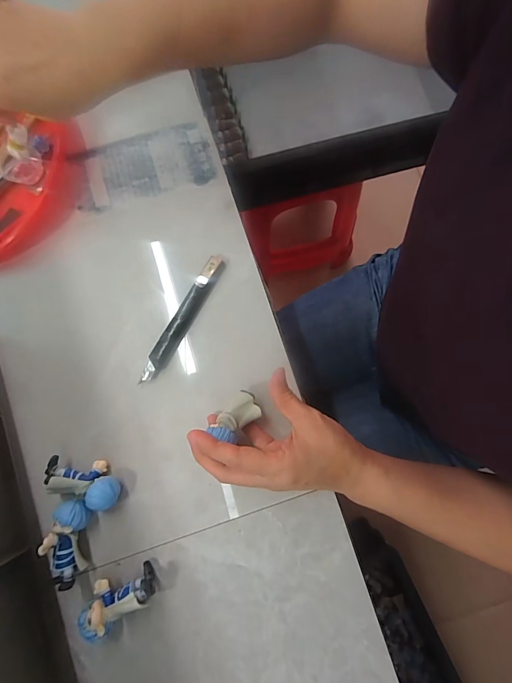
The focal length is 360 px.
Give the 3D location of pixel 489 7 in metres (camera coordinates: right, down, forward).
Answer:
(0.130, -0.185, 0.192)

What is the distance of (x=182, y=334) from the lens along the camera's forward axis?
13.62 inches

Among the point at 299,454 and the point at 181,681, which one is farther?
the point at 181,681

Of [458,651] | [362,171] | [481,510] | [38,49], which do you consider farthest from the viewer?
[458,651]

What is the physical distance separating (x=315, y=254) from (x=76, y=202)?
746 millimetres

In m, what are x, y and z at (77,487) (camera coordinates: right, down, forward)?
(-0.148, 0.121, 0.313)

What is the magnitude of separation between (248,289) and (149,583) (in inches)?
10.40

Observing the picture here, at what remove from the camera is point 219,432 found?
28.5 centimetres

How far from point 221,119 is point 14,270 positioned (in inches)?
19.77

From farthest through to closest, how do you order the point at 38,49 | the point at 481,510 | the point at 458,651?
the point at 458,651
the point at 481,510
the point at 38,49

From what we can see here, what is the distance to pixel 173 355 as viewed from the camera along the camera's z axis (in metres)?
0.345

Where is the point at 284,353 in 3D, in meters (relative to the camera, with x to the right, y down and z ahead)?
(0.028, 0.011, 0.347)

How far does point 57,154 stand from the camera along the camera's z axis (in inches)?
15.41

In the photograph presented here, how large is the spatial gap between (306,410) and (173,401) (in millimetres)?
128

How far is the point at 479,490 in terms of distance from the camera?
28.7 cm

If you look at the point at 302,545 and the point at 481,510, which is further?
the point at 302,545

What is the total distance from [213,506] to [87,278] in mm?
250

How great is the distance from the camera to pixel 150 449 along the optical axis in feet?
1.105

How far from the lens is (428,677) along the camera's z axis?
0.810 metres

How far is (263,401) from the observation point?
1.104 ft

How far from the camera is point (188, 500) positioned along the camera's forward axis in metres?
0.327

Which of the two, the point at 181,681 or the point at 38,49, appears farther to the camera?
the point at 181,681

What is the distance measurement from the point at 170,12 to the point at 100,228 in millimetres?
197
